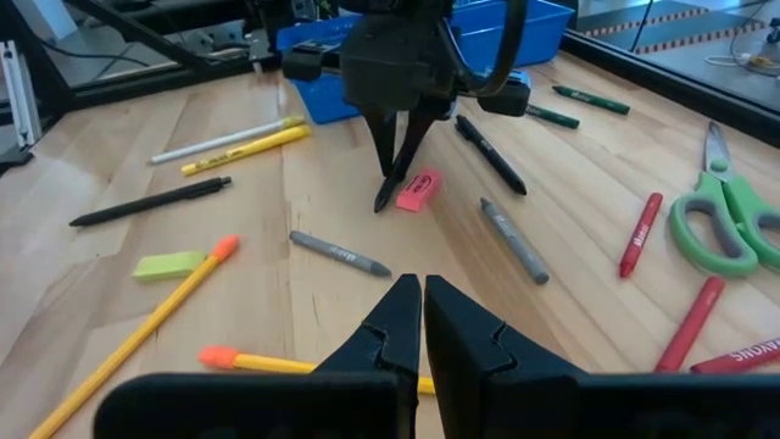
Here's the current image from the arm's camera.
What's the planar correction from the current tool axis to the black pen at pixel (464, 127)?
right 0.065 m, up 0.008 m
Along the approach vector, what's the offset from the TCP to the red crayon at pixel (635, 245)?
~0.128 m
How far is the black pen at pixel (464, 127) from me, looking through this camera?
~0.386 m
How far do I need to slide sideways to line up with the green-handled scissors?
right 0.221 m
Would moving the gripper 0.44 m in its pointing direction leave it still before the pink eraser? Return a boolean.
false
Tell me whether the red crayon at pixel (635, 245) sits left of the fingers. Return a boolean.
false
In gripper-forward terms, how far away is the green-handled scissors from the tips?
~0.162 m
